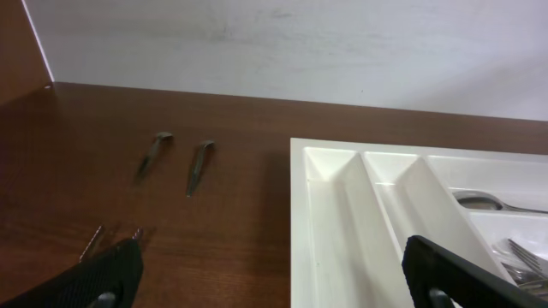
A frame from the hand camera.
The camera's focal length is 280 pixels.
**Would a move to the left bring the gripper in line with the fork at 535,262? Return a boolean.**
False

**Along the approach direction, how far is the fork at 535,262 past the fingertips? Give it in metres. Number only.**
0.136

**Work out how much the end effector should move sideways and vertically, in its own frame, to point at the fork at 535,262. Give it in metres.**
0.268 right, then 0.152 down

